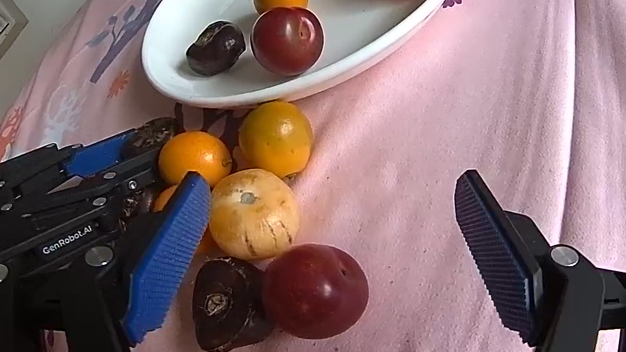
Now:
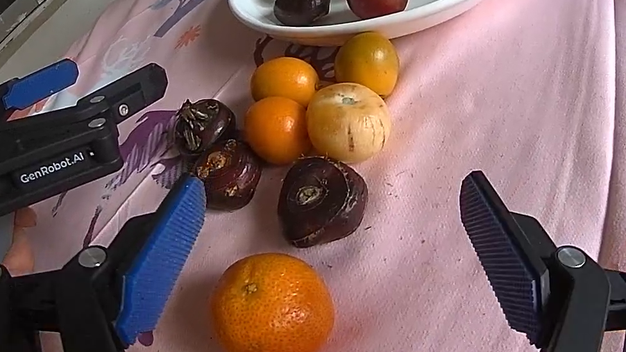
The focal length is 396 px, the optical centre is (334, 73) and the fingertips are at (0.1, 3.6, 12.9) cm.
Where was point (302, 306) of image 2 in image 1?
out of view
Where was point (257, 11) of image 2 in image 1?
[168, 67]
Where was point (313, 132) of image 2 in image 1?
[214, 236]
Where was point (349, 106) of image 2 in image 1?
[246, 208]
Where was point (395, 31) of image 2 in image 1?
[306, 91]
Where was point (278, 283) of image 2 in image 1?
out of view
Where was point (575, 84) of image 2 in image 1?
[519, 151]
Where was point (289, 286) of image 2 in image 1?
out of view
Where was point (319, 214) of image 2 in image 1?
[224, 328]
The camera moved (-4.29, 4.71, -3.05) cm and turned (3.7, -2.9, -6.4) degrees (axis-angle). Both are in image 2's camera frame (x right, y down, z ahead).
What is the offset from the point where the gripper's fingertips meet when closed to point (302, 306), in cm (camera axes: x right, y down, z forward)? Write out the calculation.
In image 1: out of view, so can't triangulate
Estimated depth ≈ 11.7 cm
Right of the camera ≈ -1.1 cm
Down from the camera ≈ 7.9 cm
Offset = (right, down, depth) − fingertips = (-1.1, 7.9, 11.7) − (0.1, 3.6, 12.9) = (-1.2, 4.3, -1.2) cm
Is that point where the fingertips would close? no
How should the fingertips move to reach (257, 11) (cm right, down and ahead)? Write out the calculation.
In image 1: (168, 67)
Lens distortion: too large to triangulate
Estimated depth ≈ 31.5 cm
Right of the camera ≈ -6.3 cm
Down from the camera ≈ -5.1 cm
Offset = (right, down, depth) − fingertips = (-6.3, -5.1, 31.5) − (0.1, 3.6, 12.9) = (-6.4, -8.7, 18.6) cm
Is that point where the fingertips would close? no
